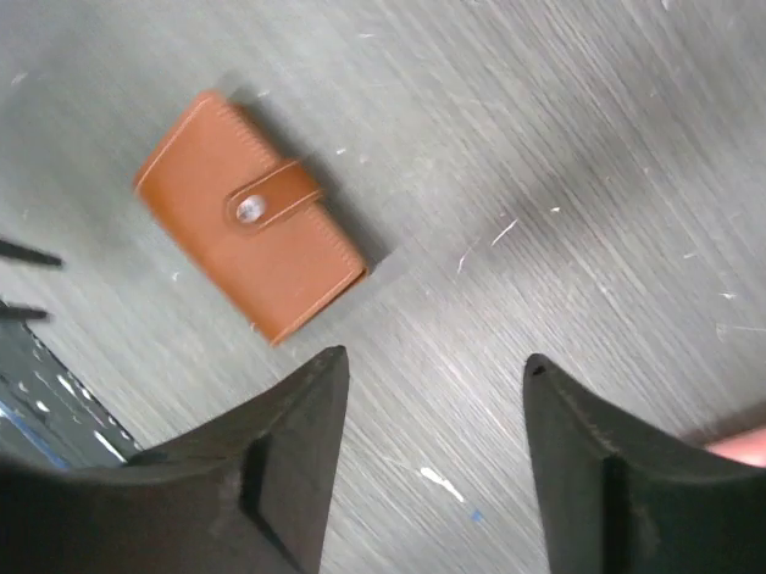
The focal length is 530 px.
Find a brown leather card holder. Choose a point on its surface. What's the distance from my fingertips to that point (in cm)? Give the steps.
Where the fingertips would meet: pixel (433, 363), depth ≈ 14.9 cm
Brown leather card holder: pixel (232, 195), depth ≈ 24.1 cm
Ahead = object depth - fingertip depth = 24.1 - 14.9 = 9.2 cm
Right of the fingertips ≈ -9.4 cm
Down from the fingertips ≈ -6.5 cm
Total distance = sqrt(ahead^2 + right^2 + down^2) = sqrt(9.2^2 + (-9.4)^2 + (-6.5)^2) = 14.7 cm
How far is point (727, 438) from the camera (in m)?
0.261
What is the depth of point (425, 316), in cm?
26.9
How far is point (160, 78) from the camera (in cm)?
25.2
